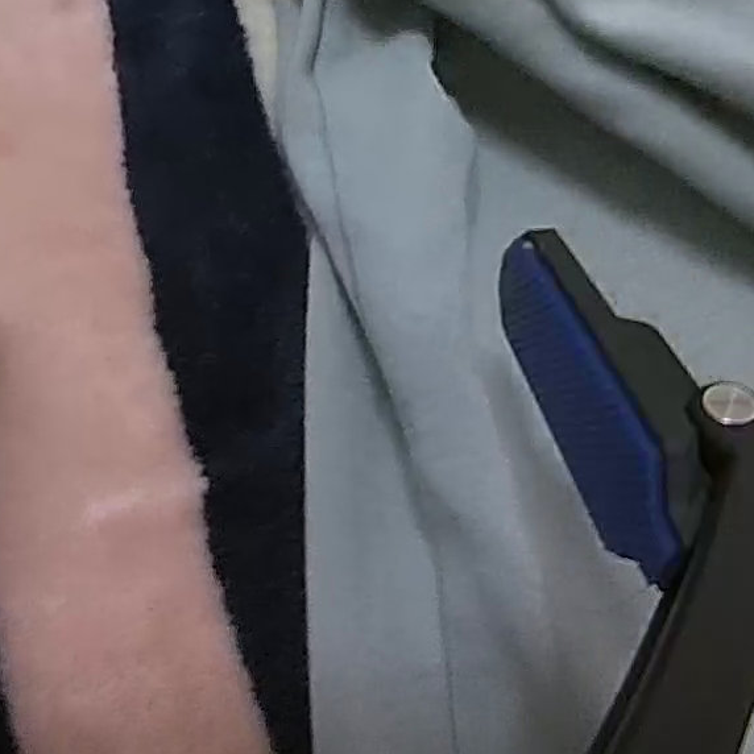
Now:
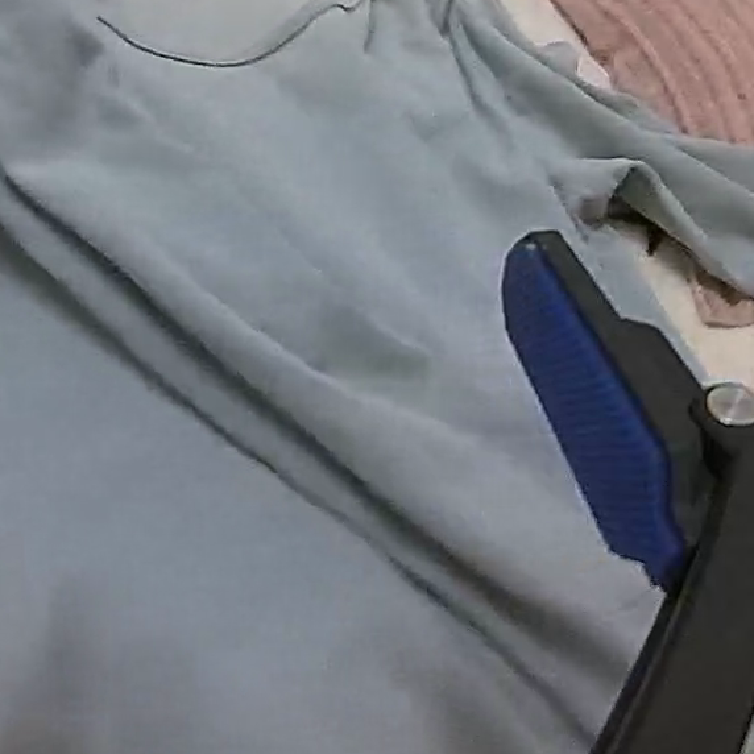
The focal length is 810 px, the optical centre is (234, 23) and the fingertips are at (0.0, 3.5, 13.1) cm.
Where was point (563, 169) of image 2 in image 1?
out of view
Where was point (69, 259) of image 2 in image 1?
[678, 121]
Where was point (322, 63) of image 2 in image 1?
out of view
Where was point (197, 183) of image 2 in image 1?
out of view
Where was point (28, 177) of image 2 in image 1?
[609, 25]
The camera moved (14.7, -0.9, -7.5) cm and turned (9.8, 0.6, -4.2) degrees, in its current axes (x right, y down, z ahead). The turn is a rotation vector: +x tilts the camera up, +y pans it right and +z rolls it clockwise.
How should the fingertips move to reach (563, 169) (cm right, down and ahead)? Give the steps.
Match in image 1: out of view, so can't triangulate
Depth by eye ≈ 33.1 cm
Right of the camera ≈ 14.5 cm
Down from the camera ≈ 6.4 cm
Offset = (right, down, depth) − fingertips = (14.5, 6.4, 33.1) − (0.0, 3.5, 13.1) = (14.5, 2.9, 20.0) cm
Between the fingers? no
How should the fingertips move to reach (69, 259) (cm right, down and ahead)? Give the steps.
Match in image 1: (678, 121)
Lens distortion: too large to triangulate
Depth by eye ≈ 22.5 cm
Right of the camera ≈ -4.8 cm
Down from the camera ≈ 6.9 cm
Offset = (right, down, depth) − fingertips = (-4.8, 6.9, 22.5) − (0.0, 3.5, 13.1) = (-4.8, 3.4, 9.4) cm
Between the fingers? no
